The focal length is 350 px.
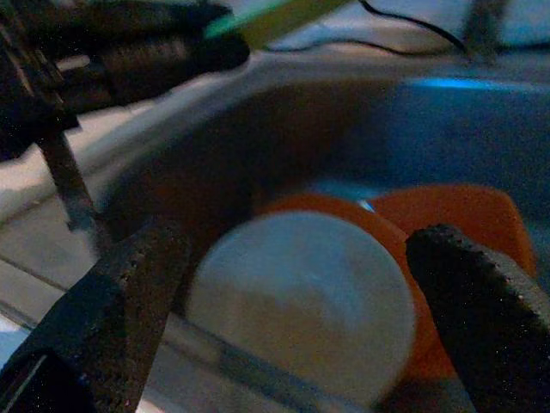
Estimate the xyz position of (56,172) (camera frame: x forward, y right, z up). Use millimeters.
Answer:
(141, -89, 14)

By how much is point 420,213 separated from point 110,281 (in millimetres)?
311

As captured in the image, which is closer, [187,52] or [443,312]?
[443,312]

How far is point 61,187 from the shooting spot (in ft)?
0.486

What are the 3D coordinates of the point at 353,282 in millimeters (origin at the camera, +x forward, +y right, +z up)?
(263, 62, -59)

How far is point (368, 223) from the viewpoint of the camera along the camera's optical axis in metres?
0.332

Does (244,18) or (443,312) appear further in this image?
(244,18)

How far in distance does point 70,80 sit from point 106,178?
0.151 metres

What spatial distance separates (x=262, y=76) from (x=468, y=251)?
1.310 feet

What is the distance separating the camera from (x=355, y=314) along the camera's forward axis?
241mm

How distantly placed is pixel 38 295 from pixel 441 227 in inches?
7.03

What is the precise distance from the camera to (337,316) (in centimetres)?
24.2

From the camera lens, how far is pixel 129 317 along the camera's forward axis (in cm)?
6.7

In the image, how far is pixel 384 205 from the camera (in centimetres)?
35.2

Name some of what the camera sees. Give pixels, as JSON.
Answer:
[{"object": "round grey plate", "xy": [301, 301]}]

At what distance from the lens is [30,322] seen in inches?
6.10

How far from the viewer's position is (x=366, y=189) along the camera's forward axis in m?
0.453

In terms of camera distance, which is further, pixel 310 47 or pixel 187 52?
pixel 310 47
